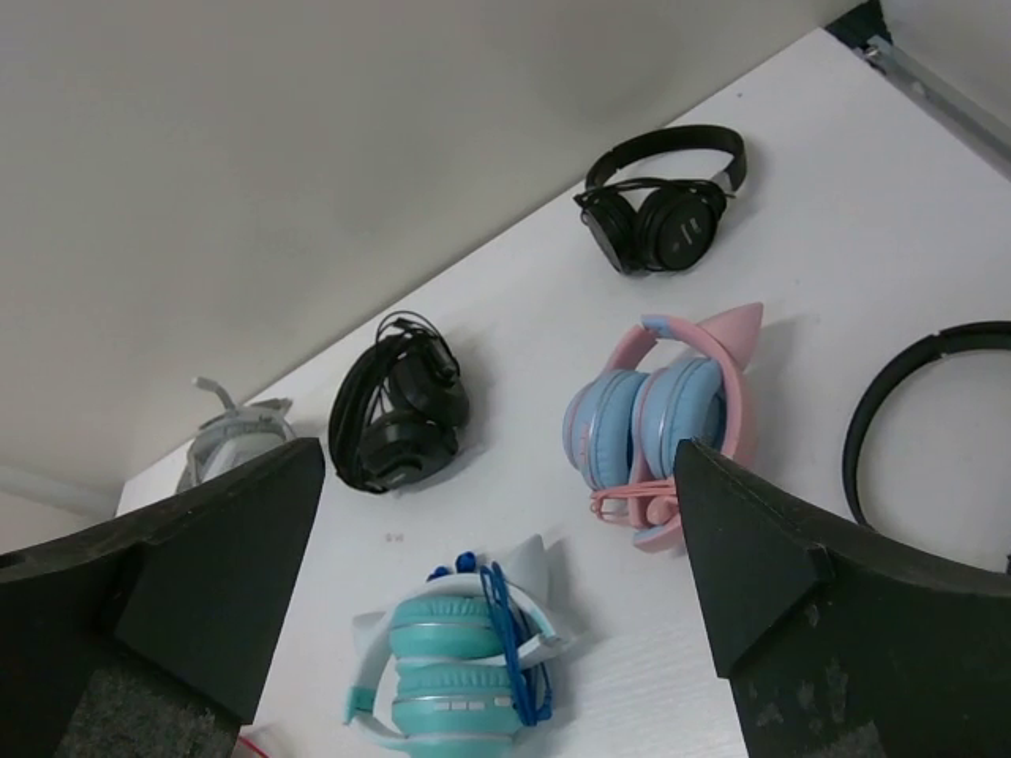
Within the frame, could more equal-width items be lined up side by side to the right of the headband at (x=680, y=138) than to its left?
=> no
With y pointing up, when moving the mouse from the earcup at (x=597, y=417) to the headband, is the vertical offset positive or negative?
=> positive
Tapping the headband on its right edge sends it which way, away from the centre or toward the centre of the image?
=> toward the centre
